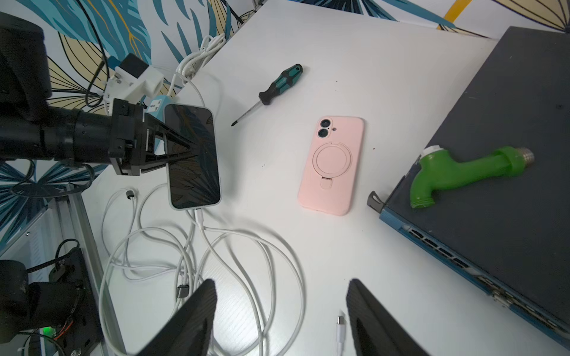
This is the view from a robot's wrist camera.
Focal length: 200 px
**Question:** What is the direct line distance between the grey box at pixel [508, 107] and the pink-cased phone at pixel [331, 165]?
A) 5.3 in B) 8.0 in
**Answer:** B) 8.0 in

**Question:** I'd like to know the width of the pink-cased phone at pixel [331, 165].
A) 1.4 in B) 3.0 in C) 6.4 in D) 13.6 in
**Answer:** B) 3.0 in

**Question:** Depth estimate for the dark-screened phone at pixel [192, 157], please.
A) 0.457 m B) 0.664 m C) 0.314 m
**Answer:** C) 0.314 m

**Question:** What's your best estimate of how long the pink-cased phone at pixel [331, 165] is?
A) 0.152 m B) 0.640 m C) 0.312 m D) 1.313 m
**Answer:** A) 0.152 m

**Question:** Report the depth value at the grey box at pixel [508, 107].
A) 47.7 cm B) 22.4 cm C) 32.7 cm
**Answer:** B) 22.4 cm

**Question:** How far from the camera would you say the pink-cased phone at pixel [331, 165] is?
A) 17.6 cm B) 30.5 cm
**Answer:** B) 30.5 cm

